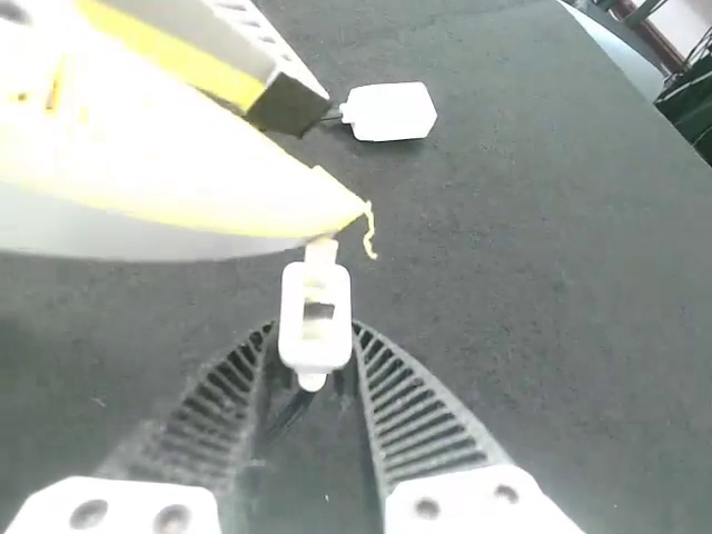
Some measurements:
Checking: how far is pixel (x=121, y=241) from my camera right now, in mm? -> 71
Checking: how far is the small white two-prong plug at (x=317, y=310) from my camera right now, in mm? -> 114
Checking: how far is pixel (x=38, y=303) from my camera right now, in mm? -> 216
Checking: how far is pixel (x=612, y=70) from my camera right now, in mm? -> 406
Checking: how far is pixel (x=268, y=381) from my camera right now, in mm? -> 104
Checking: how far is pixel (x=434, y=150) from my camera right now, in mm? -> 313
